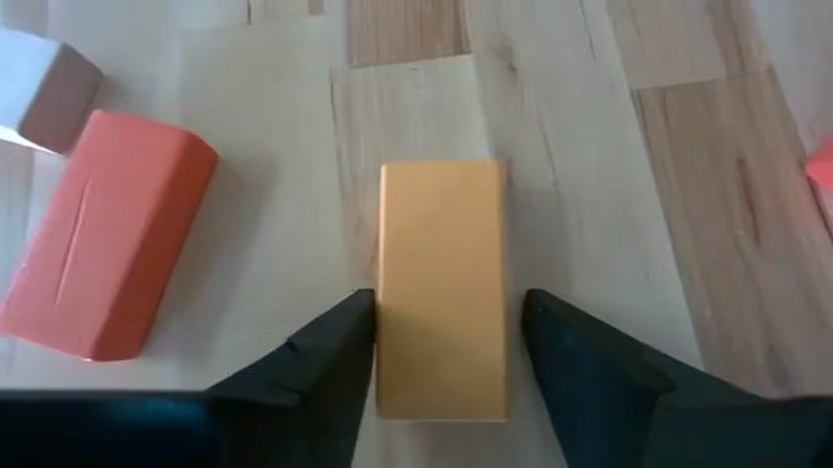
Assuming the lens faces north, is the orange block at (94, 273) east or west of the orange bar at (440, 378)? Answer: west
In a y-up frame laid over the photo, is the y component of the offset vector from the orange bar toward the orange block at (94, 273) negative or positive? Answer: positive
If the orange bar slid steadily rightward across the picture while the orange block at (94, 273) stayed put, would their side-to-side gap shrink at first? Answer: no
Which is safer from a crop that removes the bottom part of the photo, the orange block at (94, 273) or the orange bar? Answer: the orange block
